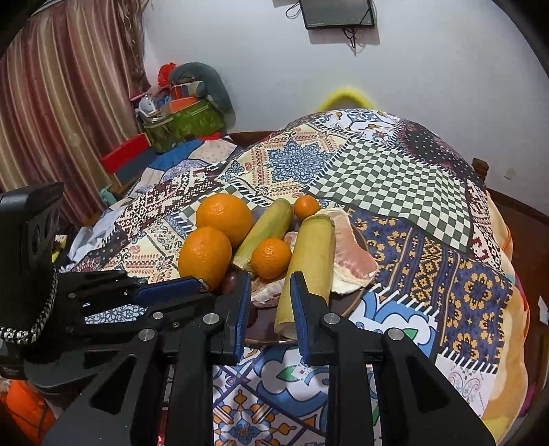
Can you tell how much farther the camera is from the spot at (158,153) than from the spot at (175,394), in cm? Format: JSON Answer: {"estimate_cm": 100.8}
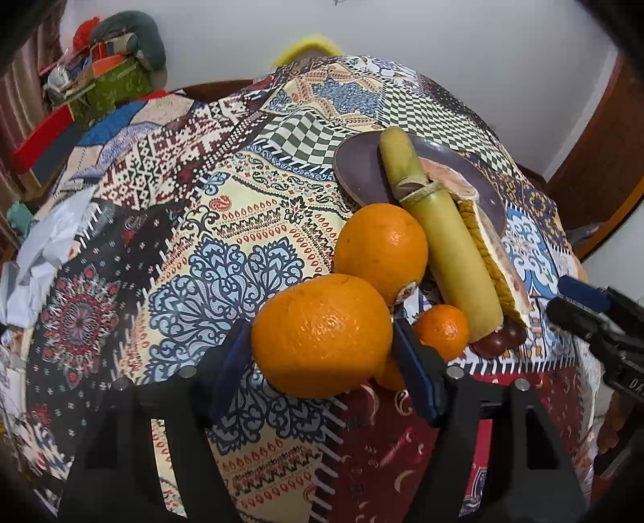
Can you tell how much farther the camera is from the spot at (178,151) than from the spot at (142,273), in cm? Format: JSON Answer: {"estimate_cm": 7.4}
